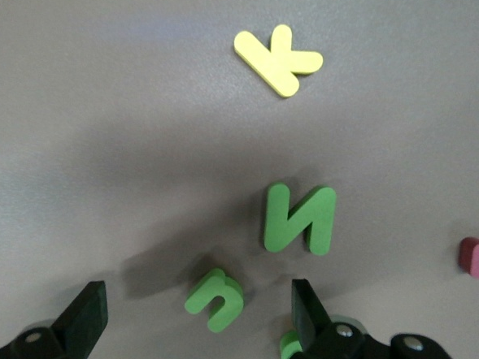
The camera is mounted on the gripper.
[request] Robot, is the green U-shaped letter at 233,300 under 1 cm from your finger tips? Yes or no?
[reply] No
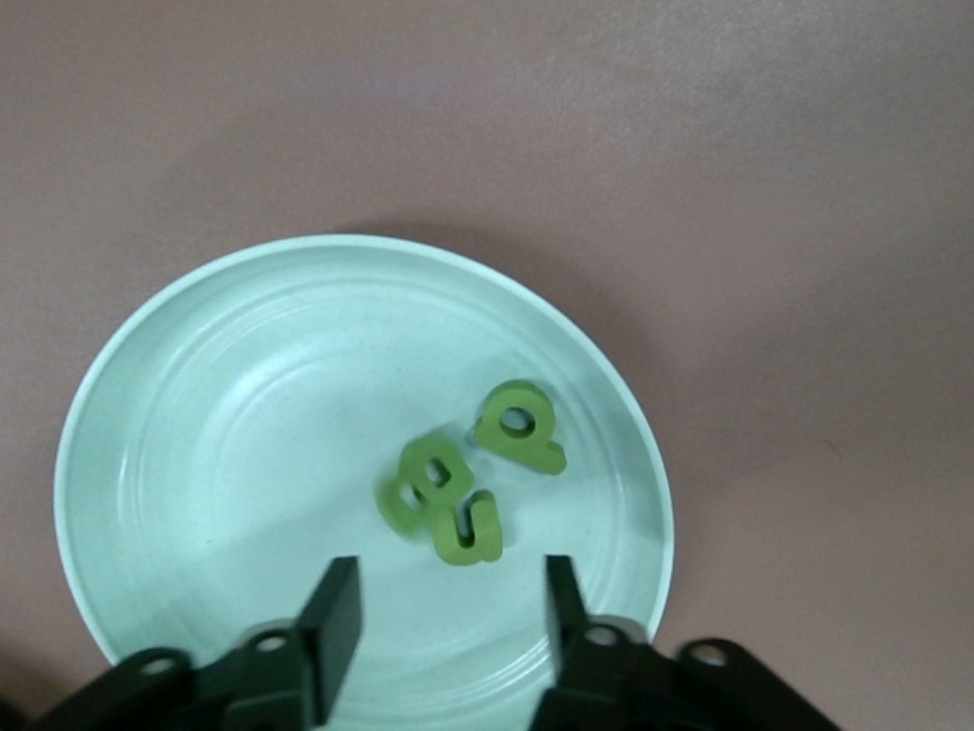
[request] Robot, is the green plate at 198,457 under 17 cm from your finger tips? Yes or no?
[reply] Yes
